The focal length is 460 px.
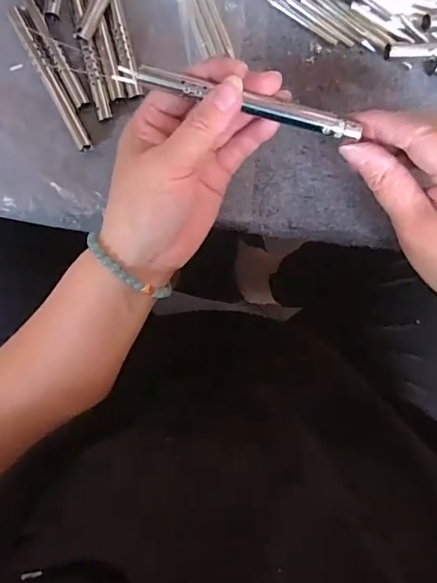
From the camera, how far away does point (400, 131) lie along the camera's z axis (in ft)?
0.77

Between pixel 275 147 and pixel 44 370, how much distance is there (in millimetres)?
207

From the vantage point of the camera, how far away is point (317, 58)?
0.31 metres

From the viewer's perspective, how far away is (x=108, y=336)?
0.905 ft

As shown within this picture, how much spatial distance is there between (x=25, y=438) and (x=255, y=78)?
0.799 ft

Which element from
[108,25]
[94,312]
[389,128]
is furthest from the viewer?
[108,25]

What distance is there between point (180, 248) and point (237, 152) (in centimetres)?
6.8

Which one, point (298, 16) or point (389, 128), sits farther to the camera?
point (298, 16)

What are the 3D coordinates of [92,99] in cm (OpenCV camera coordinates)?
(-8.6, -13.2, 30.1)

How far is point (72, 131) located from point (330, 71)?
18.3cm

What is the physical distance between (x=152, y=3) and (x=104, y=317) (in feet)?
0.73

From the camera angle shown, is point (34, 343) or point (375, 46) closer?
point (34, 343)

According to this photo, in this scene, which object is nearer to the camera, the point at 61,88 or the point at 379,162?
the point at 379,162

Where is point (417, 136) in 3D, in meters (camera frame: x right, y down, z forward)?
(0.096, -0.076, 0.227)

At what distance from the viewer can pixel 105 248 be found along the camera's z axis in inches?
9.85

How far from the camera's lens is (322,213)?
321mm

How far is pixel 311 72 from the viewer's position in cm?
31.3

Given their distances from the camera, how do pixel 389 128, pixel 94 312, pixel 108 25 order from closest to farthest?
1. pixel 389 128
2. pixel 94 312
3. pixel 108 25

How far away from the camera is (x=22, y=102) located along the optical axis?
0.31m

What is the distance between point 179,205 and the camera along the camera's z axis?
9.40 inches

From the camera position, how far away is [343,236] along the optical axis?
326 mm

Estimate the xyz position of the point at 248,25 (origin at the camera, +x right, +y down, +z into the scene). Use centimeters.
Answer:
(2.1, -18.5, 30.7)

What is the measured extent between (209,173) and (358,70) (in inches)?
5.29
